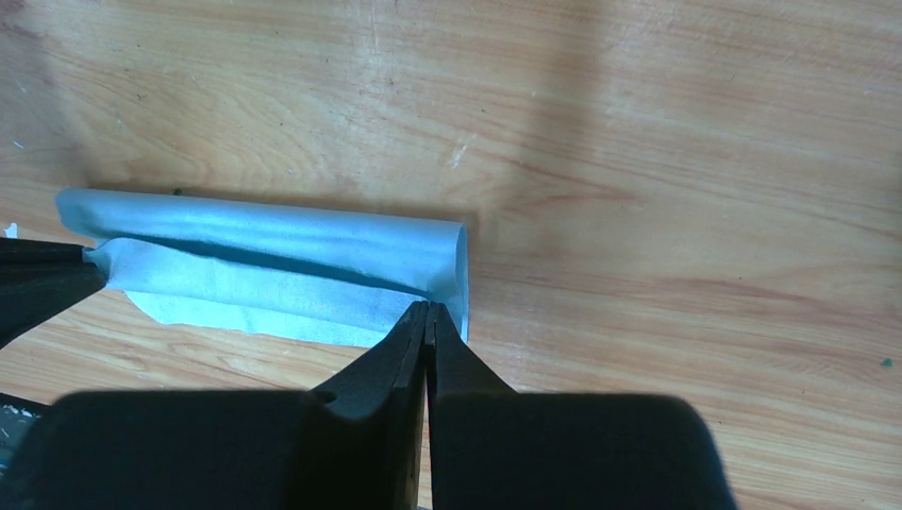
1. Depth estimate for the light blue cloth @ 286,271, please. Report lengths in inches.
Around 6.0 inches
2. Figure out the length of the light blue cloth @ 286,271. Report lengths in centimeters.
Around 12.9 centimeters
